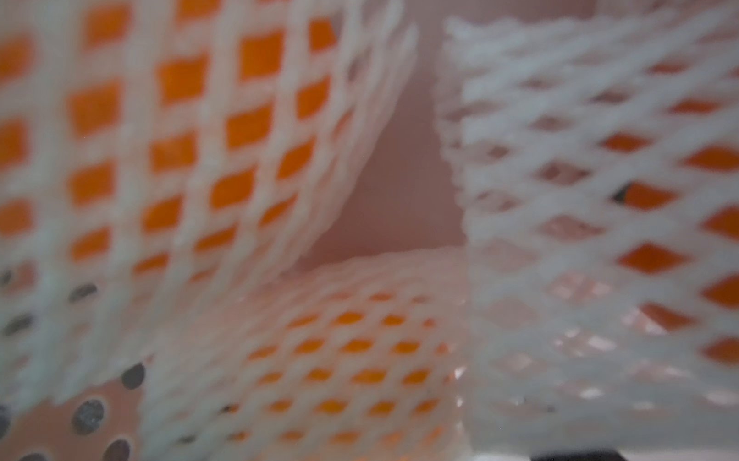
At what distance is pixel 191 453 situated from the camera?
0.07m

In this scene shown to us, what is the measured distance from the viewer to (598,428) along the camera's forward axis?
0.161ft

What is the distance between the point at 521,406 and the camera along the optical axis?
0.171 ft

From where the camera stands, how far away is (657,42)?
0.04m
